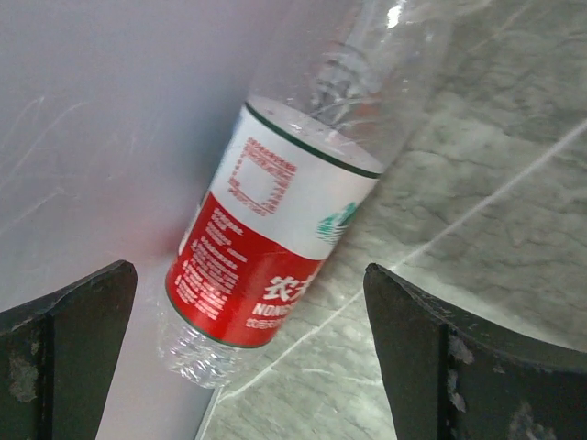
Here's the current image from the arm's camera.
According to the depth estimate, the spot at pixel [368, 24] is 18.0 cm from the camera.
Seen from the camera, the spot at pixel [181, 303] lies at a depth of 16.8 cm.
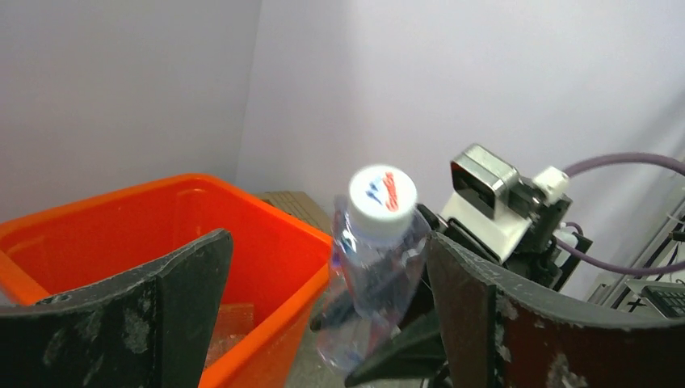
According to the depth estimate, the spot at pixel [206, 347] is 12.3 cm from the camera.
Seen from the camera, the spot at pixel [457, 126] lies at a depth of 80.7 cm.
